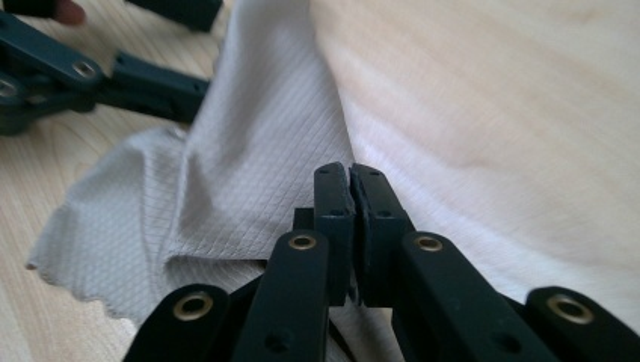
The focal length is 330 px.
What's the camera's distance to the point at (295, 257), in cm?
6.6 cm
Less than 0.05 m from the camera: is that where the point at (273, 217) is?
no
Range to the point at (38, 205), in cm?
14.0 cm
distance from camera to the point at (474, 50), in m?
0.158 m
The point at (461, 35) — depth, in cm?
16.2 cm
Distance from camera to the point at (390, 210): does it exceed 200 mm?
no
